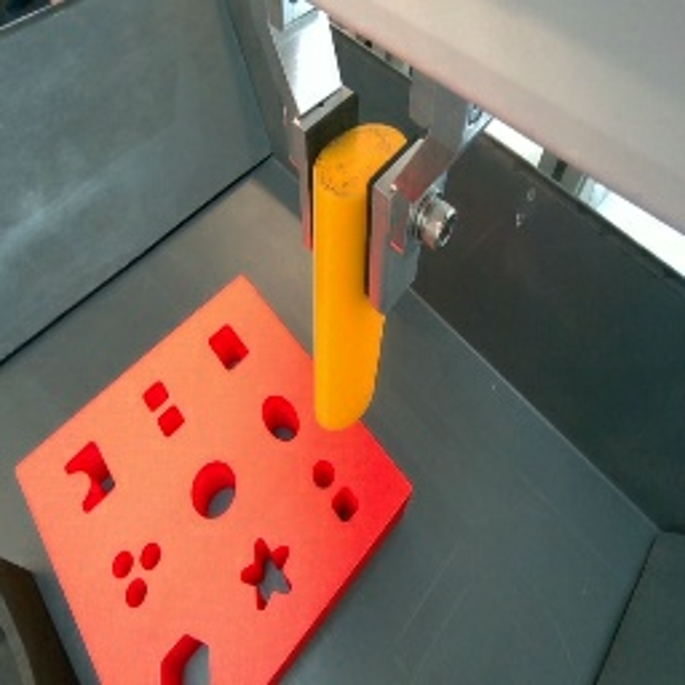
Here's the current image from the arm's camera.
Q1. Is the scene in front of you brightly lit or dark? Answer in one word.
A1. Bright

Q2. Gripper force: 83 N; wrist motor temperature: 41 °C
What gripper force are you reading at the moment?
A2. 83 N

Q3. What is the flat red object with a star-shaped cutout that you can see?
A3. It is a board with holes of different shapes, like a shape-sorting or peg board.

Q4. Is pixel (81, 68) or is pixel (78, 651) the farther one from the camera? Use a full sentence.
A4. Out of pixel (81, 68) and pixel (78, 651), the one further from the camera is pixel (81, 68).

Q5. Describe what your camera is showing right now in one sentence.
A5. A metal gripper holds a yellow peg with rounded ends above a red board with variously shaped holes, inside a grey bin.

